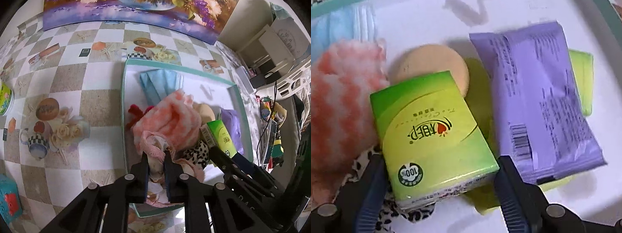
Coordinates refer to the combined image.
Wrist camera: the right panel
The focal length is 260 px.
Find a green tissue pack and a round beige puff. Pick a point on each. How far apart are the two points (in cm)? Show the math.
Green tissue pack: at (429, 129), depth: about 11.7 cm
Round beige puff: at (433, 61), depth: about 17.2 cm
Offset in the image plane: about 3.7 cm
Depth offset = 17.2 - 11.7 = 5.5 cm
Distance = sqrt(offset in the image plane^2 + depth offset^2) = sqrt(3.7^2 + 5.5^2) = 6.6 cm
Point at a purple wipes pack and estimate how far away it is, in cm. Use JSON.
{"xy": [539, 99], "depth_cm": 13.5}
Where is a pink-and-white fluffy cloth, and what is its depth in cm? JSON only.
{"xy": [319, 116], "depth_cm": 13.7}
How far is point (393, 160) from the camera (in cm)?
11.0
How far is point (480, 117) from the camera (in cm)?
16.0
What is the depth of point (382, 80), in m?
0.170
